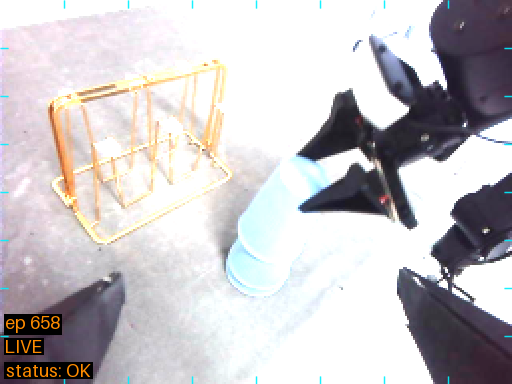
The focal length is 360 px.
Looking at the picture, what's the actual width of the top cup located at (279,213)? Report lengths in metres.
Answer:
around 0.066 metres
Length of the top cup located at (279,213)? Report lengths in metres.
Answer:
around 0.127 metres
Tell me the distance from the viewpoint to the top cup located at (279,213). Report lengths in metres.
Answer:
around 0.364 metres
